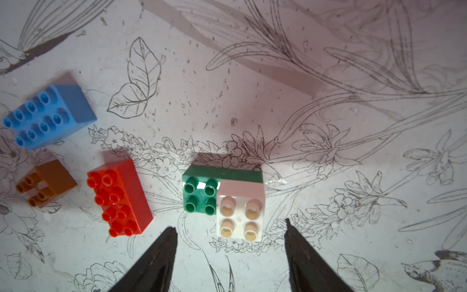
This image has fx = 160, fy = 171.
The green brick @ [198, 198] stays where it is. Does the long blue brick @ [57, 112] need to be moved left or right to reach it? right
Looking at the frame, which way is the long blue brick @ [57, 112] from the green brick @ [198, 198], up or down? up
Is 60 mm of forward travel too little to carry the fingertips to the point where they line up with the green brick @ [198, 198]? no
